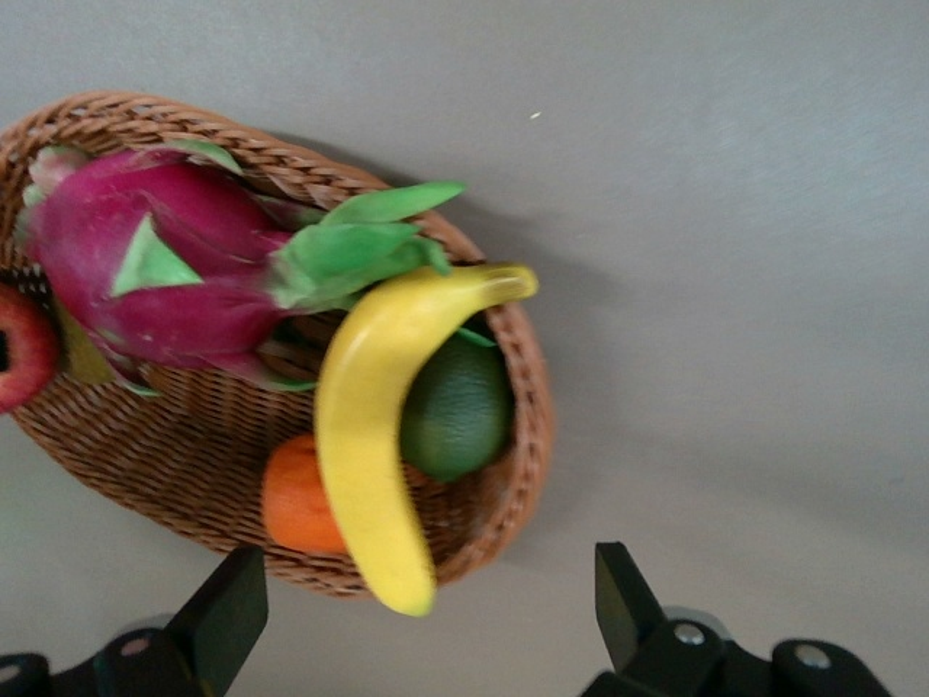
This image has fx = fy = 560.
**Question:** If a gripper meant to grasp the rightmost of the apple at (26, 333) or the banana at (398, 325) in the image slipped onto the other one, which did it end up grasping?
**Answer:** the apple

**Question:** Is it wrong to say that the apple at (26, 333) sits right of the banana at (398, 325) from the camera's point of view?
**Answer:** yes

